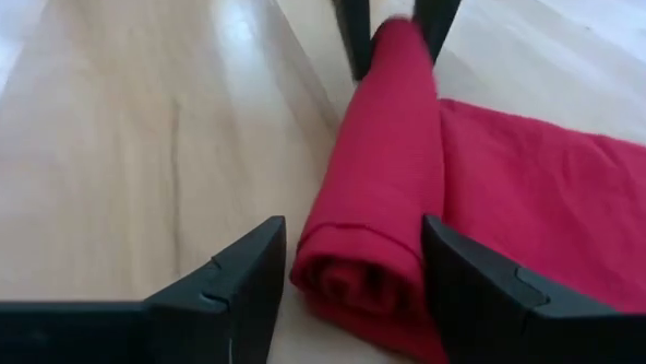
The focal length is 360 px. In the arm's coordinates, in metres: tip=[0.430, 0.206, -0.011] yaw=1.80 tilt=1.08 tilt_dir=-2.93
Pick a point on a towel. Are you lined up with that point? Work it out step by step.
Towel: pixel (379, 206)
Going straight down, the gripper lands at: (354, 227)
Offset right in the picture: about 0.005 m
Offset up in the picture: about -0.003 m
Picture right, in the arm's axes = (cos(yaw), sin(yaw)) = (cos(1.80), sin(1.80)) = (-0.227, 0.974)
Picture up, in the arm's axes = (-sin(yaw), cos(yaw)) = (-0.974, -0.227)
Move = offset right * picture right + offset up * picture up = 0.005 * (-0.227, 0.974) + (-0.003) * (-0.974, -0.227) = (0.002, 0.006) m
Target = tip + move = (0.430, 0.206) + (0.002, 0.006) = (0.432, 0.212) m
Distance to move = sqrt(0.002^2 + 0.006^2) = 0.006 m
Lined up (within 0.02 m)? 0.006 < 0.02, so yes
